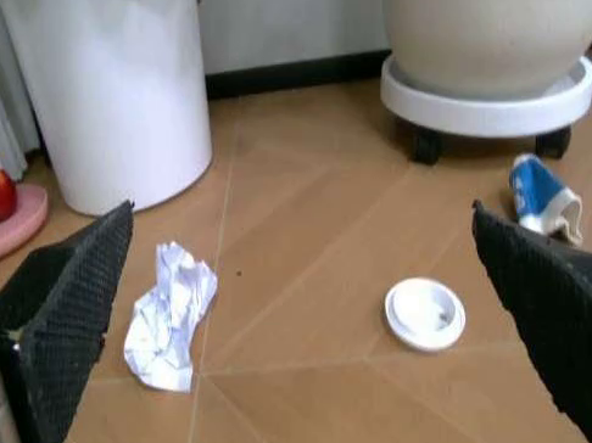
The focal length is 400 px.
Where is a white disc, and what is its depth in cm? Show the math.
Pixel: (425, 314)
Edges: (399, 339), (450, 288)
Size in the image = √((450 - 399)² + (339 - 288)²) = 72 px
Actual size ≈ 9.1 cm
Depth = focal length × actual size / size in the image = 400 × 9.1 / 72 = 50.6 cm
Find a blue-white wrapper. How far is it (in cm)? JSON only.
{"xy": [540, 197], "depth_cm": 59.3}
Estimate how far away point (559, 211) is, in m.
0.56
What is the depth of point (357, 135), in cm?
91.0
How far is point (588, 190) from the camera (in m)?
0.66
